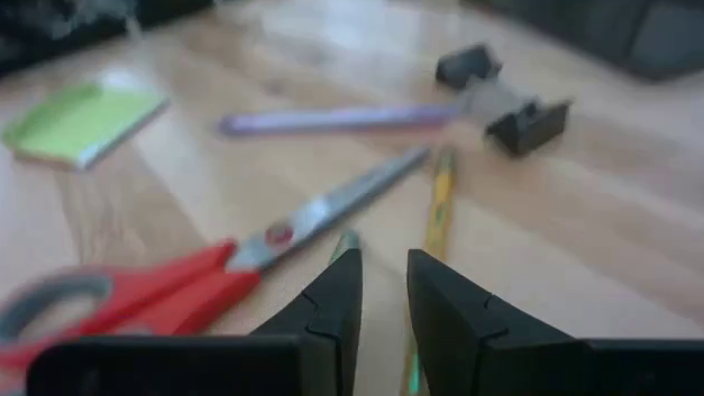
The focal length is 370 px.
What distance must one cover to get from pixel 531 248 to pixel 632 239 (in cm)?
3.3

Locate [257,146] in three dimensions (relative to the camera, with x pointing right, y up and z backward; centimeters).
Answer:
(-5.2, 2.8, -20.1)

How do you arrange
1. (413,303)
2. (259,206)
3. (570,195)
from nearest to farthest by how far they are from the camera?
(413,303) → (570,195) → (259,206)

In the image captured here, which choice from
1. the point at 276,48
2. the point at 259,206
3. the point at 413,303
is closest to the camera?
the point at 413,303

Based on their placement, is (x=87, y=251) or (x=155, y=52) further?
(x=155, y=52)

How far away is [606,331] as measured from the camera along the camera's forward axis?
4.03 inches

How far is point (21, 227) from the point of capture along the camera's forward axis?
0.595 ft

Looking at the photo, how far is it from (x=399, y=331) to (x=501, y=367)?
0.06 meters

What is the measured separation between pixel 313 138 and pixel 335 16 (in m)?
0.21

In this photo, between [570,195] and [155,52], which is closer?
[570,195]

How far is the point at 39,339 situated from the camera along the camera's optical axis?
5.09 inches

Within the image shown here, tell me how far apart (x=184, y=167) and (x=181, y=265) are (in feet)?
0.26

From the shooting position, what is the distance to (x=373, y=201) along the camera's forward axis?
15.5cm

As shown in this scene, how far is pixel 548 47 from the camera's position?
0.765ft

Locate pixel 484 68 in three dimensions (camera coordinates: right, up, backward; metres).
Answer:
(0.076, 0.074, -0.208)

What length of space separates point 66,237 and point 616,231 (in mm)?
231

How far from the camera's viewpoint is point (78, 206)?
0.19 meters

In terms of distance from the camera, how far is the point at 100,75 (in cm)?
33.1

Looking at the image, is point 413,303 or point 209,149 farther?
point 209,149

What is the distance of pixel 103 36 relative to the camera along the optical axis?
0.41 m

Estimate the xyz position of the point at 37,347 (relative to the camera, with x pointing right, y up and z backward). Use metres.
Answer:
(-0.102, -0.048, -0.116)

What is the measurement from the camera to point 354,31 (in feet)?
1.01

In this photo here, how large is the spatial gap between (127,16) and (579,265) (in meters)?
0.50
